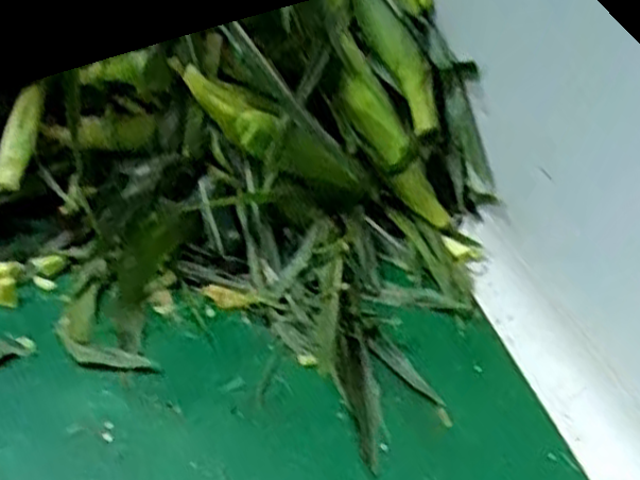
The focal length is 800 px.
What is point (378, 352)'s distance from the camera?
0.780 m

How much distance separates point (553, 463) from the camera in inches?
25.71

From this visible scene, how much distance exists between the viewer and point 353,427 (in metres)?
0.705

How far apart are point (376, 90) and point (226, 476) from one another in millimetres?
504

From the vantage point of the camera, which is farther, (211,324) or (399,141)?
(399,141)

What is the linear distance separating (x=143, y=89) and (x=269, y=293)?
307mm

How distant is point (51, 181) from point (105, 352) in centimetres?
25.9

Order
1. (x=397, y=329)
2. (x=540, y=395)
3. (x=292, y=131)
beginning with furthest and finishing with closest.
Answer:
(x=292, y=131) > (x=397, y=329) > (x=540, y=395)

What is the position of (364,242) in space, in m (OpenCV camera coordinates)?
(0.052, 0.003, 0.934)

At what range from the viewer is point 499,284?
2.857 ft

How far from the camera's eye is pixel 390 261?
0.920m

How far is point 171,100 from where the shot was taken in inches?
40.18

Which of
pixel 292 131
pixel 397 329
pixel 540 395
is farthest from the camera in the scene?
pixel 292 131

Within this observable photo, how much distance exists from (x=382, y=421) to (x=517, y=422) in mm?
116

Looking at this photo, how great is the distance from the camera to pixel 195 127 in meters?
1.048

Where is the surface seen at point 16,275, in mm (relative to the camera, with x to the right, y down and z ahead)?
(-355, 42, 937)

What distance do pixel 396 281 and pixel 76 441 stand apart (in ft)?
1.228

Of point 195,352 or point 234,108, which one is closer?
point 195,352

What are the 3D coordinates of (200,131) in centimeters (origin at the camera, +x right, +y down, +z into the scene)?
(-15.9, -14.4, 106.3)

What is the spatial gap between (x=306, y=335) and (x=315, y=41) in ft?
1.239

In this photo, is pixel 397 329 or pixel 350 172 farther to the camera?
pixel 350 172

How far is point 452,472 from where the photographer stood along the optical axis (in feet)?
2.153

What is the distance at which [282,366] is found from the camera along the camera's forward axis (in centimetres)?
81.7
